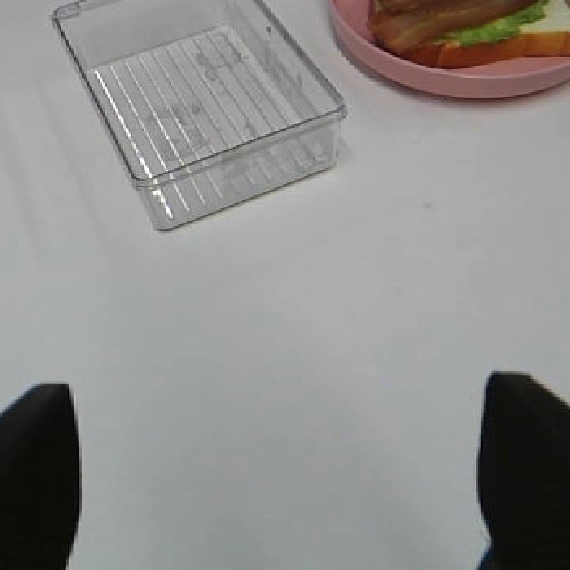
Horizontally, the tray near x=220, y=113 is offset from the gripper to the left.
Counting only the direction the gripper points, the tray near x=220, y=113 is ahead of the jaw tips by 0.432 m.
